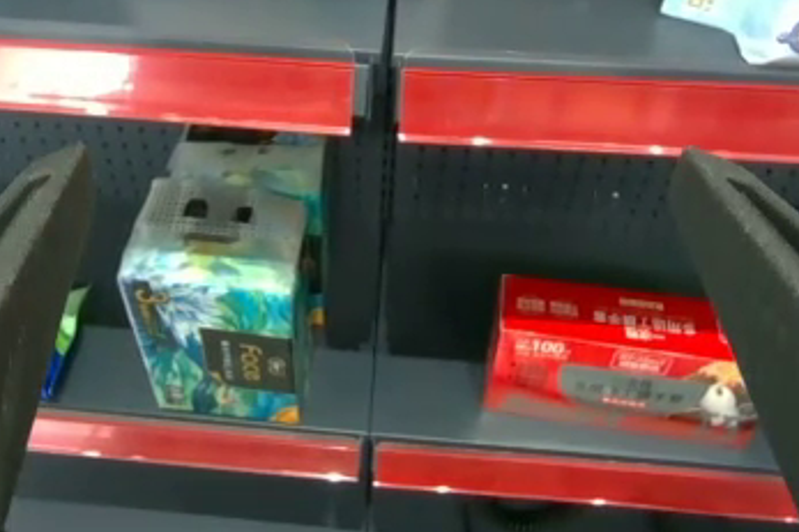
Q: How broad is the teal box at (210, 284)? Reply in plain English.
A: The span of the teal box at (210, 284) from edge to edge is 135 millimetres.
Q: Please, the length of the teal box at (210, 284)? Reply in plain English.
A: In the real world, the longest dimension of the teal box at (210, 284) is about 203 millimetres.
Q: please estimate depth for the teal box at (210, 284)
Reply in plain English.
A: The distance from the camera to the teal box at (210, 284) comes out to 557 millimetres.
